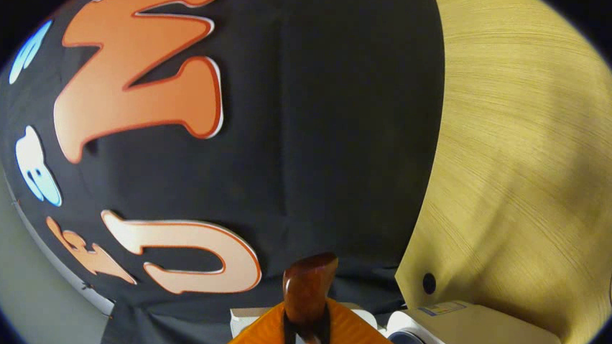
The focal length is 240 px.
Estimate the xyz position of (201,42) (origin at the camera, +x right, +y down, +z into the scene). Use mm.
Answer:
(-136, -203, 238)

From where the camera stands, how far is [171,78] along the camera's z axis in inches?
9.94

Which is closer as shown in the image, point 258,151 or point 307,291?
point 307,291

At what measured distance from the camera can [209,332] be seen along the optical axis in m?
0.565

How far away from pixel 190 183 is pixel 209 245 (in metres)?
0.150

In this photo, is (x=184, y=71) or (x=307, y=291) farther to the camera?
(x=184, y=71)

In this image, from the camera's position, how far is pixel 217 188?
0.340 m

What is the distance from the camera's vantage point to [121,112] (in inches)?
10.06

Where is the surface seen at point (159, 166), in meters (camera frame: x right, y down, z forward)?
(-0.227, -0.017, 0.309)

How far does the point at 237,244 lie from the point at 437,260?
0.417 metres

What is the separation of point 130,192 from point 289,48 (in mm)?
365

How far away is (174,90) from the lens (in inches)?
10.30

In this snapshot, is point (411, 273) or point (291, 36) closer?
point (291, 36)

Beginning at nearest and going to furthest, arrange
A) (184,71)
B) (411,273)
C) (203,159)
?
(184,71) < (203,159) < (411,273)

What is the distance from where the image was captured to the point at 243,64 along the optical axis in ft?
0.871

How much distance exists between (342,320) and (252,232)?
1.038ft

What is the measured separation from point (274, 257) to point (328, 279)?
1.160 ft

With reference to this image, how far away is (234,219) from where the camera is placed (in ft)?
1.214

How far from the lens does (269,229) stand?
1.272 feet

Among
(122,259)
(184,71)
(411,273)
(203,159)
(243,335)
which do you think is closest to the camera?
(243,335)

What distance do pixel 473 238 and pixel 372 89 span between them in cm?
32.3

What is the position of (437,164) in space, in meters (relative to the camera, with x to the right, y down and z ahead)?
(0.269, -0.024, 0.417)

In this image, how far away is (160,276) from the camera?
0.420m
